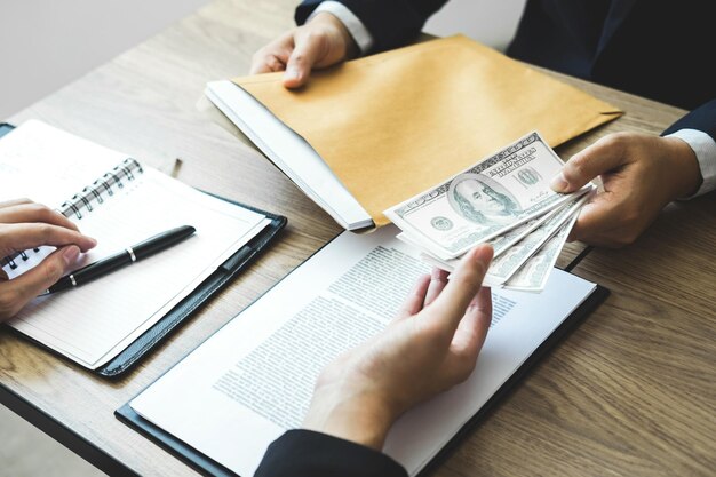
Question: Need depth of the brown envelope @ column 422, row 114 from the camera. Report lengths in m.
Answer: 1.05 m.

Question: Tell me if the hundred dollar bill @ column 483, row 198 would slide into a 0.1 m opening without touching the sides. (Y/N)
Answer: Y.

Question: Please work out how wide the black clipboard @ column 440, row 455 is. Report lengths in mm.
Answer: 186 mm.

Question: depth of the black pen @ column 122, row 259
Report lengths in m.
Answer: 0.94 m.

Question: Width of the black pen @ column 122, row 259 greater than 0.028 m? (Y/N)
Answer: N.

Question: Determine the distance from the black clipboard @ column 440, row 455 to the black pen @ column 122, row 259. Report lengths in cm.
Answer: 34 cm.

